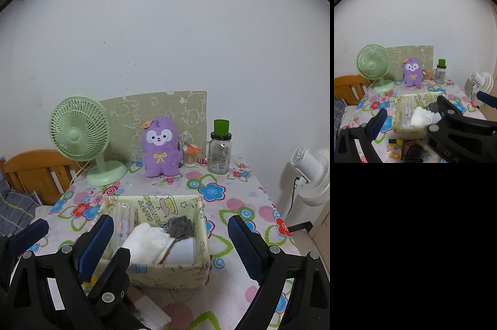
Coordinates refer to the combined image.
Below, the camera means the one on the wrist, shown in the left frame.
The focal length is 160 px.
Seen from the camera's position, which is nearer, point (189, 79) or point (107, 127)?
point (107, 127)

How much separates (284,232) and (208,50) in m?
0.64

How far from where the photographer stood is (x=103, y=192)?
0.50 m

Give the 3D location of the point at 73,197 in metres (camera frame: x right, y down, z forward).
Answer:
(-0.324, 0.111, 0.474)

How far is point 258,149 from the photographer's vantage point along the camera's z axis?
622 millimetres

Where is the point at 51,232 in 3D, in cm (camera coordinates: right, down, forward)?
(-33.0, 18.8, 33.0)

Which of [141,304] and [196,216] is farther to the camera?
[196,216]

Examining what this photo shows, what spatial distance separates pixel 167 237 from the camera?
26.7 cm

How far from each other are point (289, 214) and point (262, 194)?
0.78 m

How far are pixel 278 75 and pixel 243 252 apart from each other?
734mm

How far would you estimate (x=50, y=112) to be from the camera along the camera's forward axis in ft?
1.93

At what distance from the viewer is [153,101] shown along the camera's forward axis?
571mm

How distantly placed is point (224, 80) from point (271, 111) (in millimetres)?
251

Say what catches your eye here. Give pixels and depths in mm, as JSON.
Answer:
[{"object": "purple plush toy", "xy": [160, 148], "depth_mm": 529}, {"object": "yellow storage box", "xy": [171, 269], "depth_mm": 165}]

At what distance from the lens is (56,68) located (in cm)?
48.7

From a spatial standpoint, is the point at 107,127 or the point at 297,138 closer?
the point at 107,127

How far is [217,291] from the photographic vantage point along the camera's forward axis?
0.19 metres

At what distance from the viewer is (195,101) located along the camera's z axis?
0.56 m
